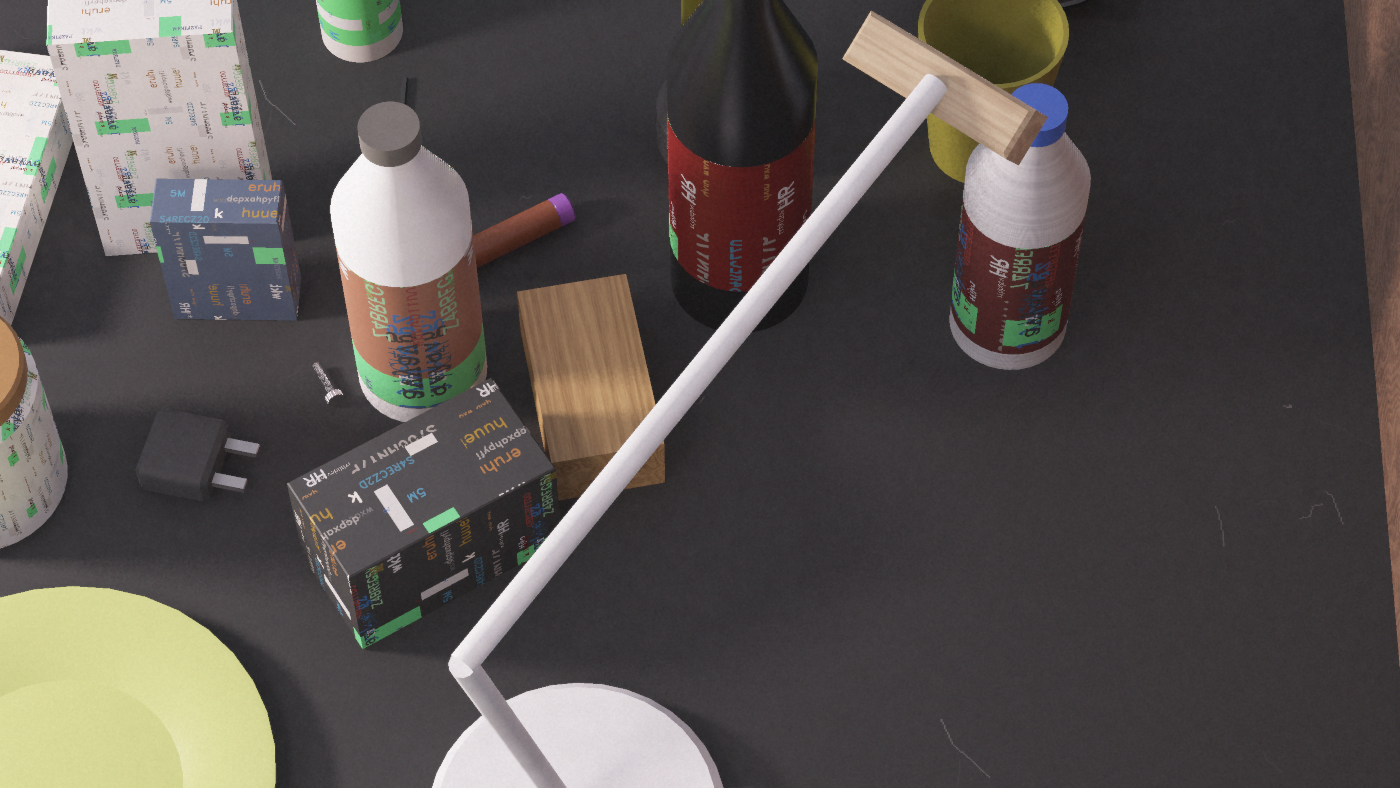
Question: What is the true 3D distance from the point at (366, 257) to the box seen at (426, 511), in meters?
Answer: Roughly 0.13 meters.

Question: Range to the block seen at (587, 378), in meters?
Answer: 1.65 meters.

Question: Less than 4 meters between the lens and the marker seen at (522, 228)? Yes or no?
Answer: yes

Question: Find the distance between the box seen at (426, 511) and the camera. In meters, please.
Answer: Close to 1.57 meters.

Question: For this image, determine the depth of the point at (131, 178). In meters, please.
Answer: 1.68 meters from the camera.

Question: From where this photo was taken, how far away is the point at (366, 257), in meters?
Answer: The depth is 1.56 meters.

